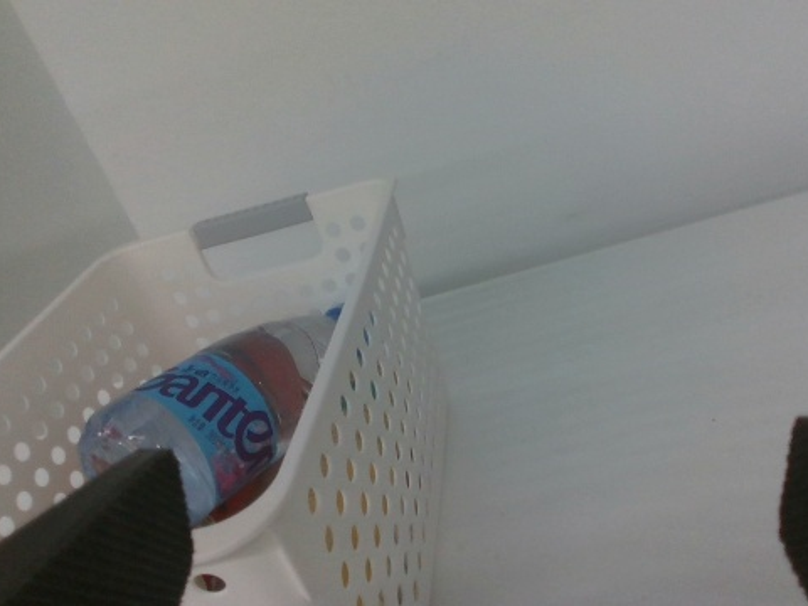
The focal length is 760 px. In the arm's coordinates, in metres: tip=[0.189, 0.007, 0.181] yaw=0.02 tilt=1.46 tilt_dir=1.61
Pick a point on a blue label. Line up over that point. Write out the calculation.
Blue label: at (209, 423)
Going straight down, the gripper lands: below the image
Gap right in the image ≈ -0.137 m
Gap up in the image ≈ 0.180 m
Image right, in the arm's axes = (cos(yaw), sin(yaw)) = (cos(0.02), sin(0.02)) = (1.000, 0.020)
Image up, in the arm's axes = (-sin(yaw), cos(yaw)) = (-0.020, 1.000)
Move = gap right * image right + gap up * image up = -0.137 * (1.000, 0.020) + 0.180 * (-0.020, 1.000) = (-0.141, 0.177) m
New position = tip + move = (0.189, 0.007) + (-0.141, 0.177) = (0.048, 0.184) m
Length of the move = sqrt((-0.141)^2 + 0.177^2) = 0.226 m
Already lined up (within 0.02 m)? 0.226 >= 0.02, so no
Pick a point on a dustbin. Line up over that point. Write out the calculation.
Dustbin: at (371, 423)
Going straight down, the gripper lands: below the image
Gap right in the image ≈ -0.061 m
Gap up in the image ≈ 0.149 m
Image right, in the arm's axes = (cos(yaw), sin(yaw)) = (cos(0.02), sin(0.02)) = (1.000, 0.020)
Image up, in the arm's axes = (-sin(yaw), cos(yaw)) = (-0.020, 1.000)
Move = gap right * image right + gap up * image up = -0.061 * (1.000, 0.020) + 0.149 * (-0.020, 1.000) = (-0.064, 0.148) m
New position = tip + move = (0.189, 0.007) + (-0.064, 0.148) = (0.125, 0.155) m
Length of the move = sqrt((-0.064)^2 + 0.148^2) = 0.161 m
Already lined up (within 0.02 m)? 0.161 >= 0.02, so no
